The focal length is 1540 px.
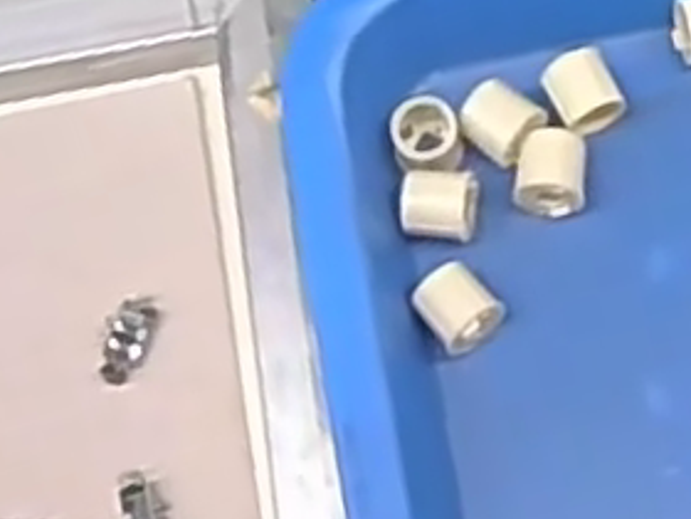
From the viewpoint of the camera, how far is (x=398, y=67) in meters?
0.440

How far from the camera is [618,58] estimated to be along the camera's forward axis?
0.450 m

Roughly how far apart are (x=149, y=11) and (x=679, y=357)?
0.607 feet

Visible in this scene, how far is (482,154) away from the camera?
0.448 metres

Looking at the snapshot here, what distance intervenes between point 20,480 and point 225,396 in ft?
0.205

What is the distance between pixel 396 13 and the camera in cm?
43.4

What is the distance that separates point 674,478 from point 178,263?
0.155 metres

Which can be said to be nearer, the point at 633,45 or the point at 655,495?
the point at 655,495

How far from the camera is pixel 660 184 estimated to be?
437 mm

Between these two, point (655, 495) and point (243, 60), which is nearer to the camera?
point (655, 495)

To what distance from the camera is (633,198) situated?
1.433 feet

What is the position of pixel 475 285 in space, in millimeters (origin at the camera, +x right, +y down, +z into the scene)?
(36, 7, 425)

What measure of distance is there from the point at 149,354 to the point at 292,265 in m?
0.052

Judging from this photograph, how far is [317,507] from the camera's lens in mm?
407

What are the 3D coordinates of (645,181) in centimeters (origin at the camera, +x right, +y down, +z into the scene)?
(8.6, -2.3, 43.7)

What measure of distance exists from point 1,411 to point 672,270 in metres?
0.196

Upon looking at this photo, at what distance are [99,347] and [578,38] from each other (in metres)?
0.166

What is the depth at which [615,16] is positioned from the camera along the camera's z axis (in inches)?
17.70

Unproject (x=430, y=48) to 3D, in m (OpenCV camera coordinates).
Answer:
(0.024, -0.061, 0.443)

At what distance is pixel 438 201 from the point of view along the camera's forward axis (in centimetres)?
43.3
